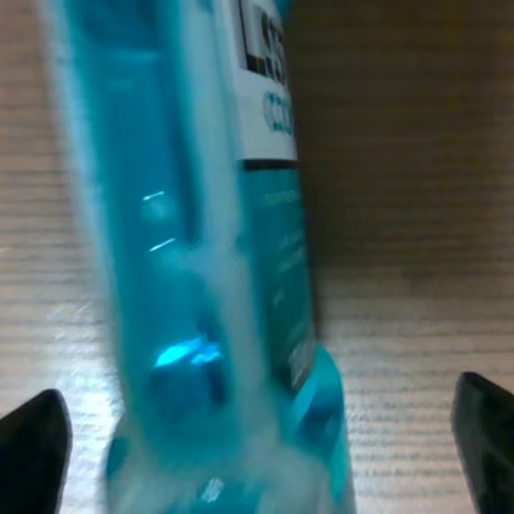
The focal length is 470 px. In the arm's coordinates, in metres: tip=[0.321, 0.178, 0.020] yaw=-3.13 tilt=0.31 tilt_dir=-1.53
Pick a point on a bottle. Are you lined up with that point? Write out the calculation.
Bottle: pixel (229, 444)
Where the gripper would land: (249, 368)
Error right in the picture ≈ -0.002 m
Error up in the picture ≈ 0.016 m (as if seen from straight overhead; perspective puts the point's pixel below the landing spot)
Picture right, in the arm's axes = (cos(yaw), sin(yaw)) = (cos(-3.13), sin(-3.13)) = (-1.000, -0.012)
Picture up, in the arm's axes = (-sin(yaw), cos(yaw)) = (0.012, -1.000)
Move = error right · picture right + error up · picture up = -0.002 · (-1.000, -0.012) + 0.016 · (0.012, -1.000) = (0.002, -0.016) m
New position = tip + move = (0.321, 0.178) + (0.002, -0.016) = (0.323, 0.162) m
Distance to move = √(0.002² + (-0.016)²) = 0.016 m
Lined up (within 0.02 m)? 0.016 < 0.02, so yes
